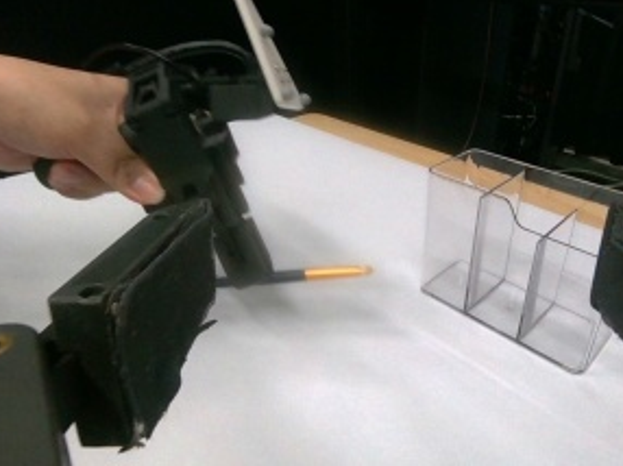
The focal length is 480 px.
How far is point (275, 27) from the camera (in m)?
1.47
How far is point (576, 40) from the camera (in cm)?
147.5
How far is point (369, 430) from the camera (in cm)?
26.1
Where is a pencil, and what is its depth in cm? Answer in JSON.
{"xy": [323, 273], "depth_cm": 31.1}
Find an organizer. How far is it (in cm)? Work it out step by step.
Pixel: (493, 231)
Edge pixels: (494, 330), (547, 170)
Apparent size = √((547 - 494)² + (330 - 170)²) = 169 px
Actual size ≈ 11.5 cm
Distance from the camera = focal length × actual size / apparent size = 480 × 11.5 / 169 = 32.7 cm
